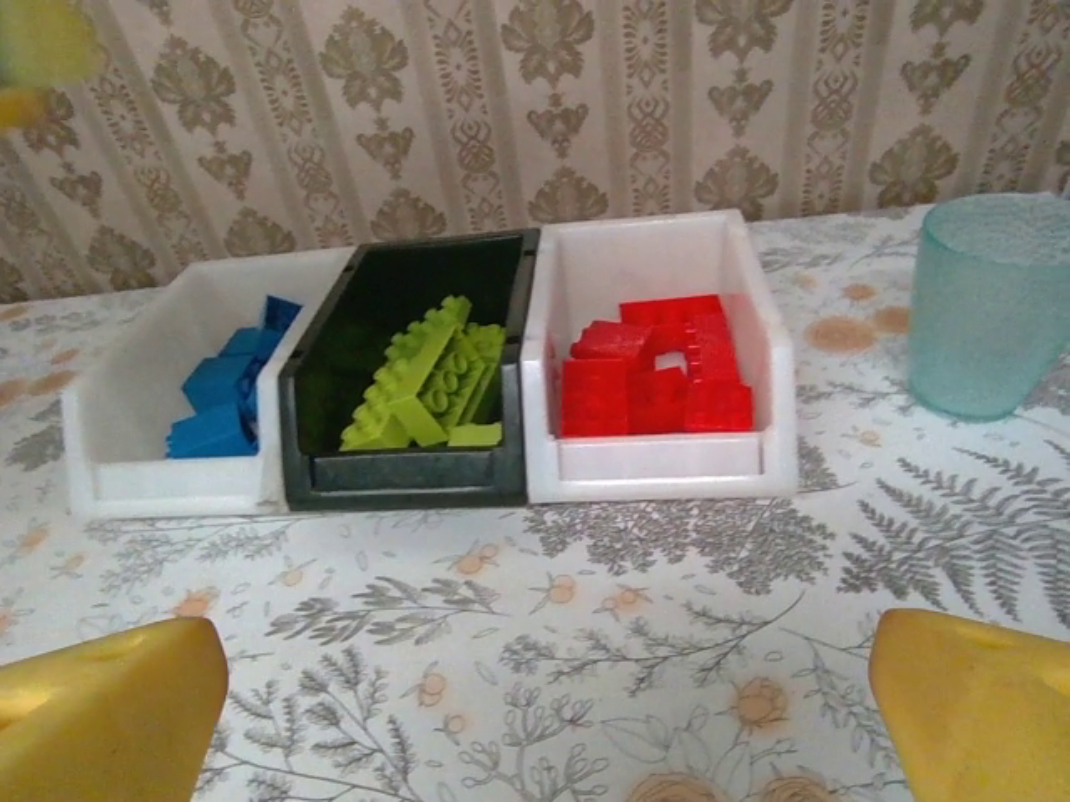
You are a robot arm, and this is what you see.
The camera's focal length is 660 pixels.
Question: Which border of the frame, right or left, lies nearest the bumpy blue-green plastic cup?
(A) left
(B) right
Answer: B

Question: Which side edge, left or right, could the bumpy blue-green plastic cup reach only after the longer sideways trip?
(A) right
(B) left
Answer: B

